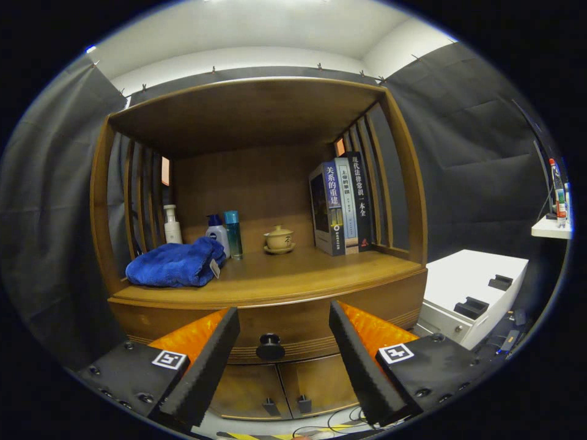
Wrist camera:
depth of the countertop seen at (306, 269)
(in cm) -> Approximately 38.7 cm.
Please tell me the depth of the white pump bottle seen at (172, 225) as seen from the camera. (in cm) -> Approximately 48.2 cm.
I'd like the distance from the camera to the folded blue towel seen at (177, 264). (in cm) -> Approximately 29.4 cm.
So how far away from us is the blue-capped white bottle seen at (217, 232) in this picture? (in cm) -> Approximately 52.3 cm.
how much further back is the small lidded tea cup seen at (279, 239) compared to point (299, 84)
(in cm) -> Approximately 25.6 cm.
